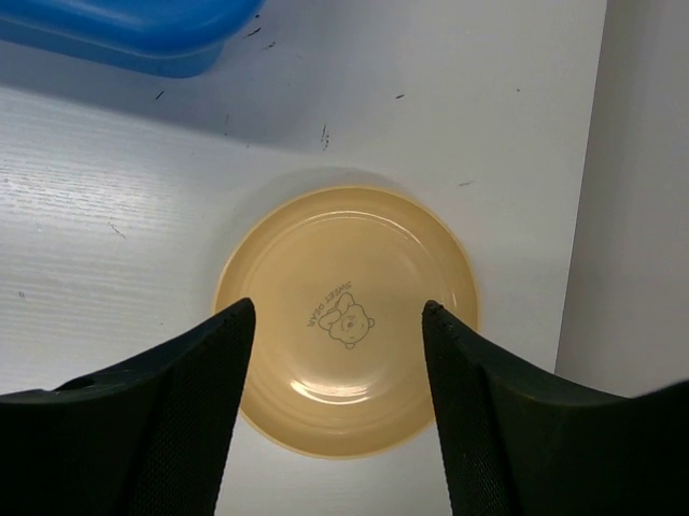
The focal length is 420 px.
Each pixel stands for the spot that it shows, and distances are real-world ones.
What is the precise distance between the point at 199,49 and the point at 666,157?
0.348 m

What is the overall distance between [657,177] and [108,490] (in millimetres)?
402

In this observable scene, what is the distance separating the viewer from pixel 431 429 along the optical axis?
34.8 cm

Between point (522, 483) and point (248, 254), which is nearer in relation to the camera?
point (522, 483)

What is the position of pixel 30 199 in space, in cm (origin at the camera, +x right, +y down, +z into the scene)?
(-21.0, -3.6, 27.1)

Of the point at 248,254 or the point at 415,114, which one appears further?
the point at 415,114

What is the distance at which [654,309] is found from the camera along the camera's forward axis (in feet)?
1.063

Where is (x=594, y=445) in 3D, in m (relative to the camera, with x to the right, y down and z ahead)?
(0.028, 0.022, 0.048)

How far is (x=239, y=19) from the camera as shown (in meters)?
0.163

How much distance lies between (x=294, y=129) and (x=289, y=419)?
8.43 inches

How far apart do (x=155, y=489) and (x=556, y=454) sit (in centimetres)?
6.9

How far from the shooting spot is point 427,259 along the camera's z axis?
1.082 feet

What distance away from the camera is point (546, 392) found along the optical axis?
0.071 metres

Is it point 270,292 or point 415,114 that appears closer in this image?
point 270,292

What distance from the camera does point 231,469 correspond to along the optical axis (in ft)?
1.023

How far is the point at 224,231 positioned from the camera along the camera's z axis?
301 millimetres

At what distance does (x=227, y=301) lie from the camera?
0.972 ft

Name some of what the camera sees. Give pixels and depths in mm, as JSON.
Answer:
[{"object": "yellow-tan plate", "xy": [345, 398], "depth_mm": 325}]
